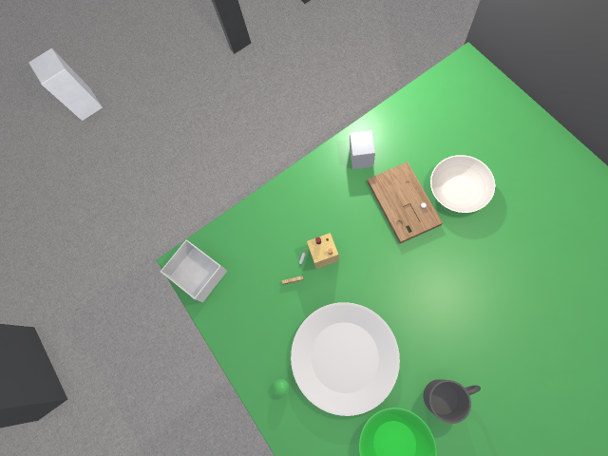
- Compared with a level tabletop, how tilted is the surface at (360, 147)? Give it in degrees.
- Around 0°.
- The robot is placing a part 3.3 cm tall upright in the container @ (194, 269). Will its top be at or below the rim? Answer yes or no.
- Yes.
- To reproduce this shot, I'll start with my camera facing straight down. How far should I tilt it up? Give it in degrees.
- Around 18°.
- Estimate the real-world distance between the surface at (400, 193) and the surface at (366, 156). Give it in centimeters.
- Around 13.7 cm.
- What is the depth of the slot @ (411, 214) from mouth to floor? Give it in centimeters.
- Around 0.6 cm.
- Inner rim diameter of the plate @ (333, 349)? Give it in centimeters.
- Around 26.0 cm.
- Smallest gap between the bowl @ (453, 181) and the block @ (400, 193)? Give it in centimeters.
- Around 1.8 cm.
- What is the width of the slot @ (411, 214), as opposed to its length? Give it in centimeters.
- Around 2.2 cm.
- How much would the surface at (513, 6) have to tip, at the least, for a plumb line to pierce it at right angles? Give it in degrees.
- Around 90°.
